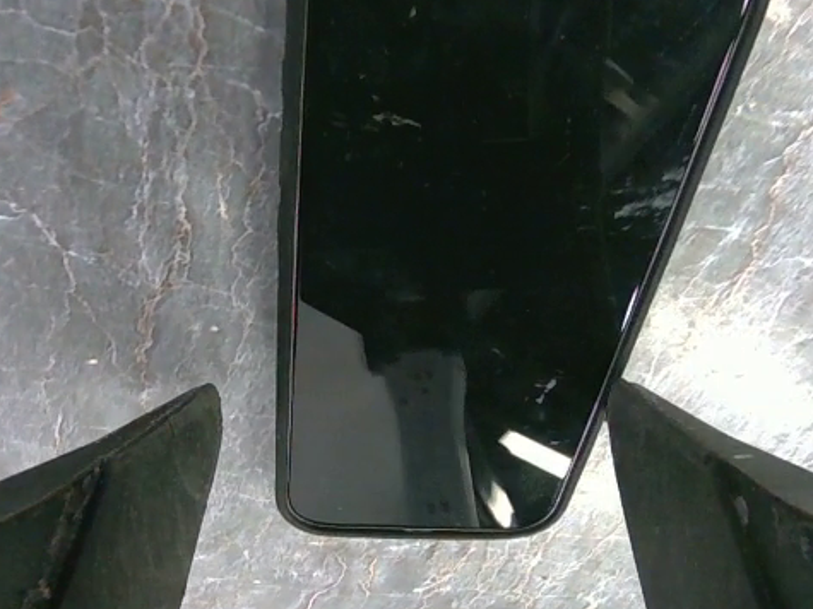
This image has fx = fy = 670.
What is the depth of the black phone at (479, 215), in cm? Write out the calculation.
Physical span ≈ 7.6 cm
Edge pixels: (279, 211), (683, 220)
Span in the image = √((683 - 279)² + (220 - 211)²) = 404 px
Depth = focal length · physical span / span in the image = 670 · 7.6 / 404 = 12.6 cm
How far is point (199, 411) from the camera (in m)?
0.13
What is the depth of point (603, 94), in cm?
11.3
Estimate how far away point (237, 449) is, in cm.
17.0
